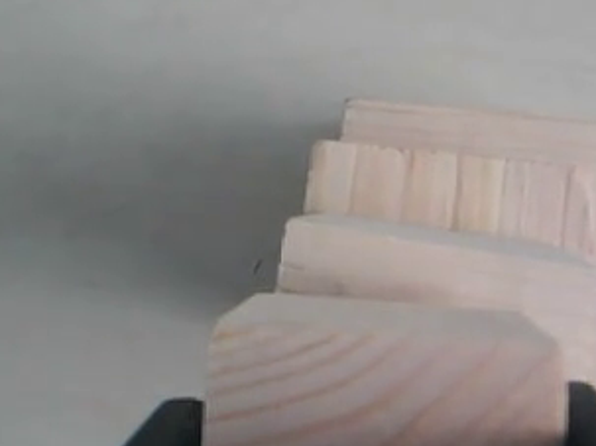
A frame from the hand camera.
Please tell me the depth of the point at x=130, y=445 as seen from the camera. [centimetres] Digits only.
10.5
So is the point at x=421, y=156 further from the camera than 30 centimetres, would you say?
no
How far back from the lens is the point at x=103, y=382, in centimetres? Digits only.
35.5
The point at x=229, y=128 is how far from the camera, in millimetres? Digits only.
346
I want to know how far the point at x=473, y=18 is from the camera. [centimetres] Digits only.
33.1
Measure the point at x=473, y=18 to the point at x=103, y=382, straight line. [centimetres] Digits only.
18.4
